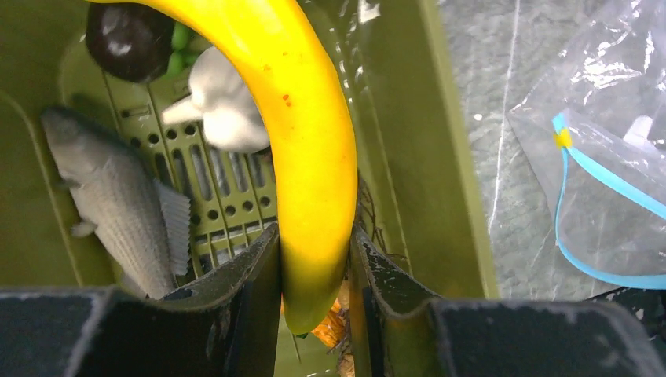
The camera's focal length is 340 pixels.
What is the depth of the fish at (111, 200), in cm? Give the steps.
Physical size ≈ 13.8 cm
Opposite edges: (46, 141), (187, 268)
Apparent size = √((187 − 46)² + (268 − 141)²) = 190 px
Distance = focal length × physical size ÷ apparent size = 340 × 13.8 ÷ 190 = 24.7 cm
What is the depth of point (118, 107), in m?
0.29
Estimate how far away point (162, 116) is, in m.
0.27
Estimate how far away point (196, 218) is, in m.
0.30
